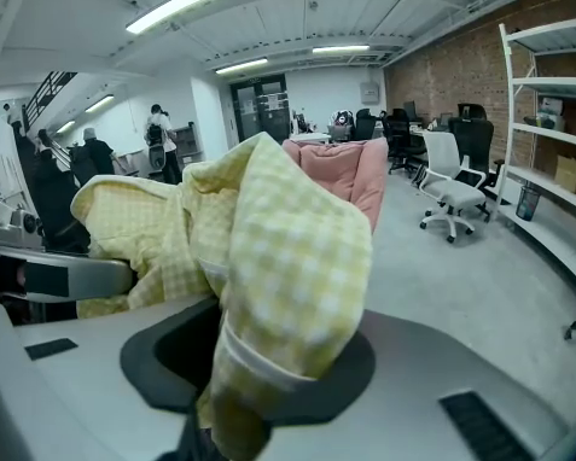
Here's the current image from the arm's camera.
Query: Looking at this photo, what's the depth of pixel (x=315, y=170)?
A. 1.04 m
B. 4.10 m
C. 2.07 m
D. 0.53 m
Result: A. 1.04 m
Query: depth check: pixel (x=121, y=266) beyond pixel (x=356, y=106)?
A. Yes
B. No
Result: B. No
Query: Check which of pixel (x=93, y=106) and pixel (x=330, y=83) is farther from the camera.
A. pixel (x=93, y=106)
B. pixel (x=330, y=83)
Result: B. pixel (x=330, y=83)
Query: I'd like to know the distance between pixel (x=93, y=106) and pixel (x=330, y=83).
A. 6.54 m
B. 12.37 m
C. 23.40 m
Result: A. 6.54 m
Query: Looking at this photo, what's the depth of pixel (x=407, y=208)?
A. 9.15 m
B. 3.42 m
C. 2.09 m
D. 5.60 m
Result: C. 2.09 m
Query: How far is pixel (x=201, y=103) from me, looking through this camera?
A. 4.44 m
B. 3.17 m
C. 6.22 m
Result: B. 3.17 m
